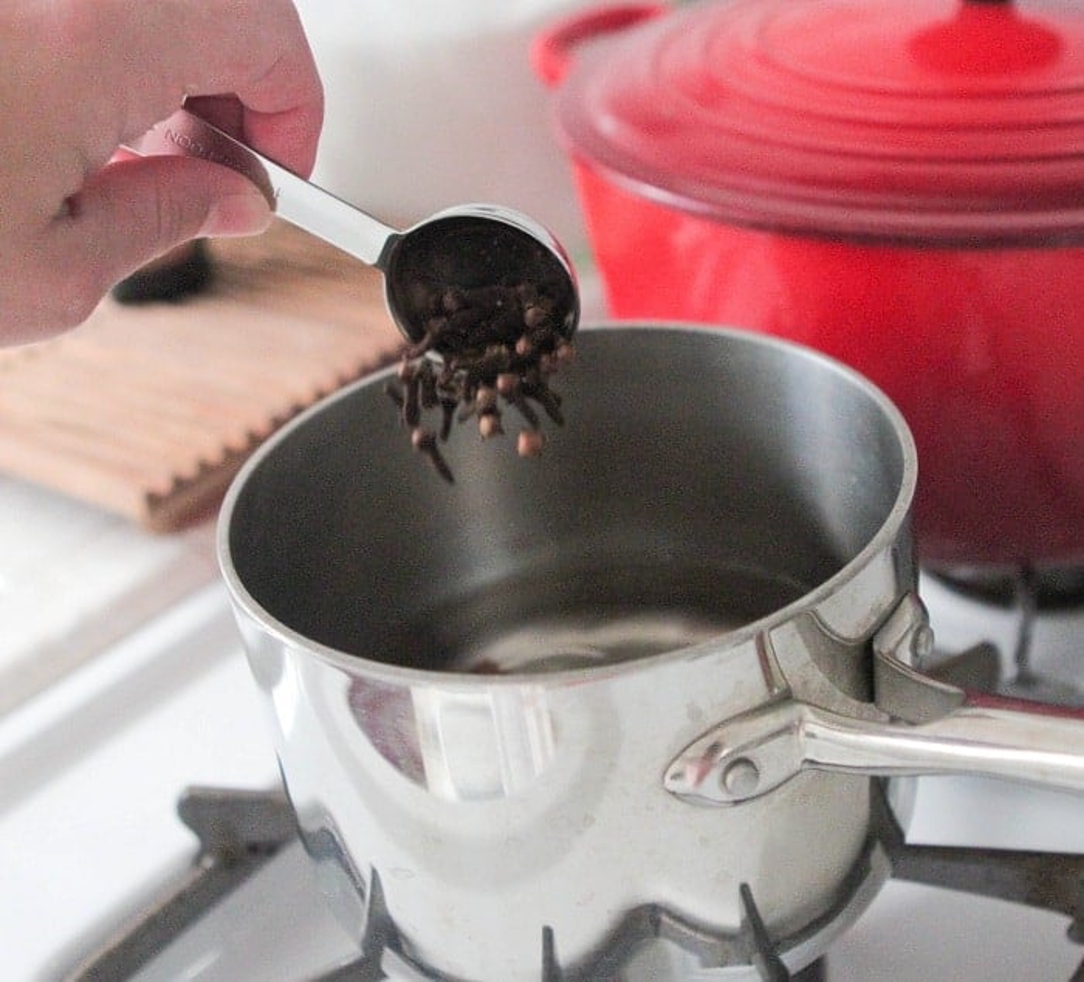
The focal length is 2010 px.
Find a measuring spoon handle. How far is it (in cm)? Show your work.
Position in the image: (273, 186)
Endpoints: (158, 124), (387, 245)
Size in the image = sqrt((387 - 158)**2 + (245 - 124)**2) = 259 px
Physical size ~ 5.9 cm
Distance from the camera = focal length * physical size / size in the image = 2010 * 5.9 / 259 = 45.8 cm
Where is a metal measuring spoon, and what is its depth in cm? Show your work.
Position in the image: (394, 250)
Endpoints: (140, 138), (576, 302)
Size in the image = sqrt((576 - 140)**2 + (302 - 138)**2) = 466 px
Physical size ~ 10.9 cm
Distance from the camera = focal length * physical size / size in the image = 2010 * 10.9 / 466 = 47.0 cm
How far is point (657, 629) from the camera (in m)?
0.528
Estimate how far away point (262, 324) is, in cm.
67.0
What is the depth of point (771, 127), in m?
0.473
